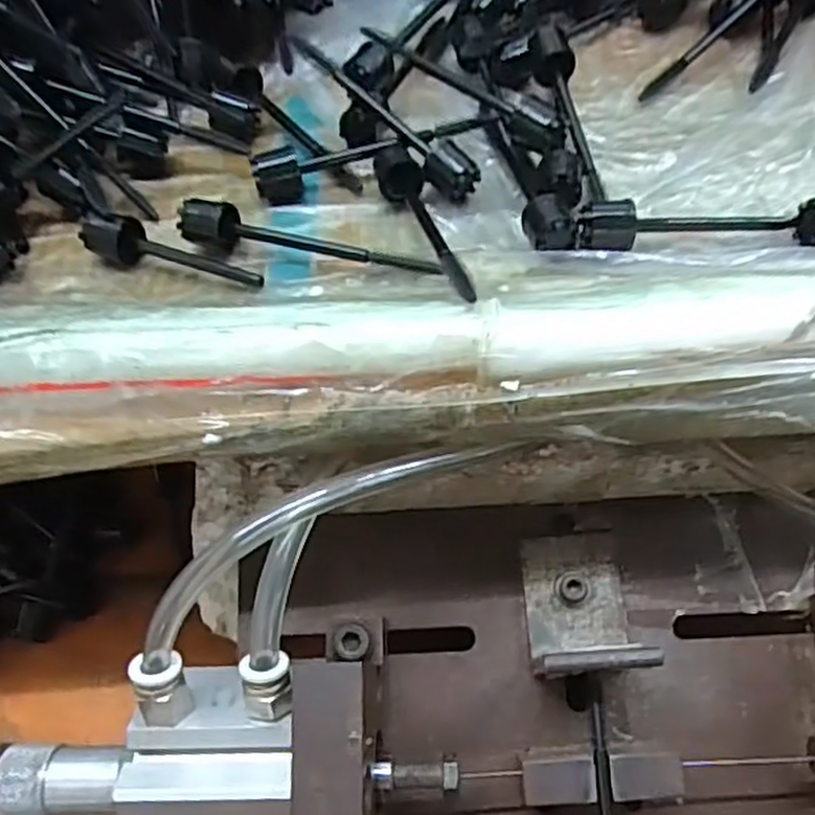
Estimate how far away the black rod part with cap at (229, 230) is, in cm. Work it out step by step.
Endpoints: (178, 208), (442, 274)
Real size ≈ 8.7 cm
Apparent size = √((442 - 178)² + (274 - 208)²) = 272 px
Focal length ≈ 750 px
Distance from the camera = focal length · real size / apparent size = 750 · 8.7 / 272 = 24.0 cm
